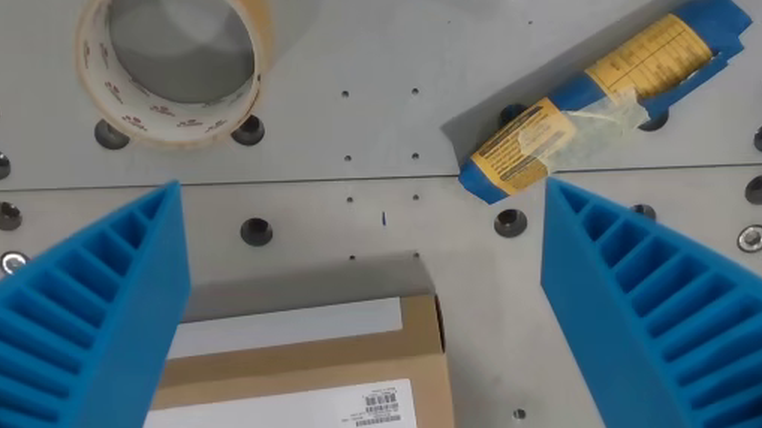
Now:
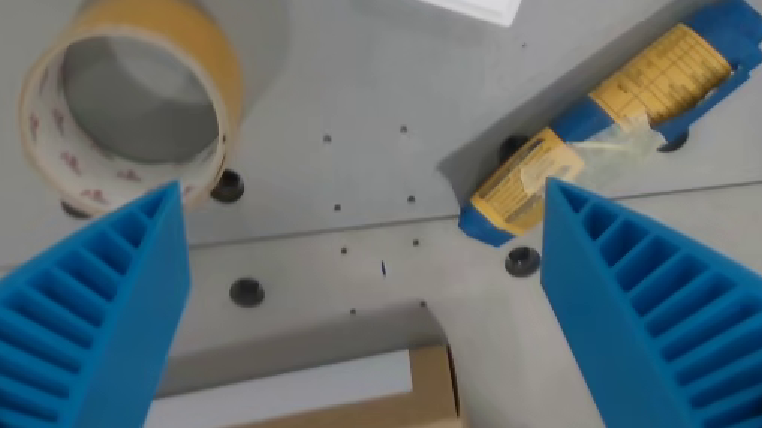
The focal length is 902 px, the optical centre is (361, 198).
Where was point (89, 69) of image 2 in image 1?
[134, 9]
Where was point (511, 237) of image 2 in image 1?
[504, 195]
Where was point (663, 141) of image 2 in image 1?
[647, 118]
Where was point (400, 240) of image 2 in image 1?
[401, 193]
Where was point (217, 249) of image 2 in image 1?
[234, 188]
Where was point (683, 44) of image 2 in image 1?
[671, 30]
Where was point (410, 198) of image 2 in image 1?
[415, 155]
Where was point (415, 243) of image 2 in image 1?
[415, 197]
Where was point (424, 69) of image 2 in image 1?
[439, 36]
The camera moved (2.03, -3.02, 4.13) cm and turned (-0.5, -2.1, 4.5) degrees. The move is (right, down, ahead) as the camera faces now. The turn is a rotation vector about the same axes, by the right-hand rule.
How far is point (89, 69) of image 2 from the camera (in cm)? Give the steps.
Same point in image 1: (134, 9)
Lens distortion: small
With the camera's turn undone = (134, 9) rotated by (0.5, 2.1, -4.5) degrees = (154, 19)
Shift in x = 154 − 89 = 65 px
Pixels from centre = 154 − 361 = -207 px
Depth = (focal length × move right − pixels from centre × move ahead) / shift = (902 × 2.03 − (-207) × 4.13) / 65 = (1831.06 − (-854.91)) / 65 = 2685.97 / 65 = 41.3 cm
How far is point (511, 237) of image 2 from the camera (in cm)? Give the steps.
Same point in image 1: (504, 195)
Lens distortion: small
With the camera's turn undone = (504, 195) rotated by (0.5, 2.1, -4.5) degrees = (537, 175)
Shift in y = 175 − 237 = -62 px
Pixels from centre = 175 − 198 = -23 px
Depth = (focal length × move down − pixels from centre × move ahead) / shift = (902 × (-3.02) − (-23) × 4.13) / (-62) = (-2724.04 − (-94.99)) / (-62) = -2629.05 / (-62) = 42.4 cm
